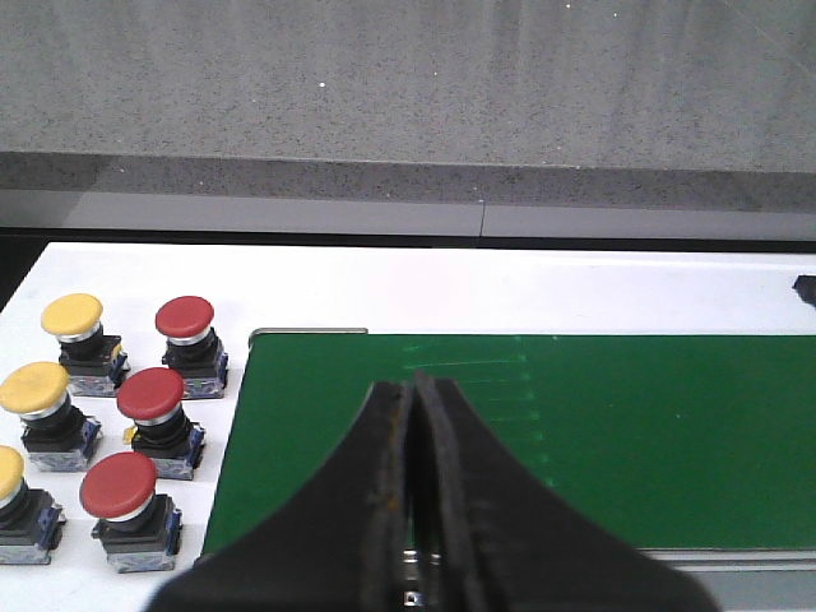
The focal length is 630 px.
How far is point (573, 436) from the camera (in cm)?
36.7
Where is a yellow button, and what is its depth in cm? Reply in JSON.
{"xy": [72, 315], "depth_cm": 42.5}
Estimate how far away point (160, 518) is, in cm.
35.9
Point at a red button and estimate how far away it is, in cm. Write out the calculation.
Location: (120, 483)
Edge pixels: (82, 485), (154, 485)
Apparent size = 154 - 82 = 72 px
True size: about 3.7 cm
Distance from the camera = focal length * true size / apparent size = 630 * 3.7 / 72 = 32.4 cm
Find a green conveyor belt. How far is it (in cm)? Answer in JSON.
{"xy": [678, 439], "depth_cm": 36.8}
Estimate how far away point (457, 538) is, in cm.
6.2
